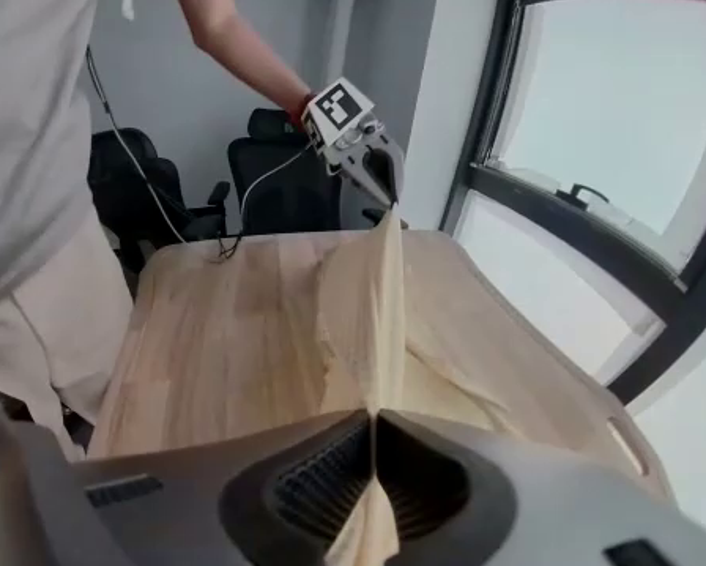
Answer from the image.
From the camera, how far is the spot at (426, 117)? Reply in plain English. Roughly 75.0 cm.
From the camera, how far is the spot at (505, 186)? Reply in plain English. Roughly 73.6 cm.
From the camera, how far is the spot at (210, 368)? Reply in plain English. Roughly 26.9 cm.
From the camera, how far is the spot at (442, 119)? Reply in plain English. Roughly 76.0 cm.
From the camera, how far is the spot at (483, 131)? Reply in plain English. Roughly 76.9 cm.
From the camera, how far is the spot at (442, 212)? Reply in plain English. Roughly 101.0 cm.
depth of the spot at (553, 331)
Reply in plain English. It's roughly 62.8 cm from the lens.
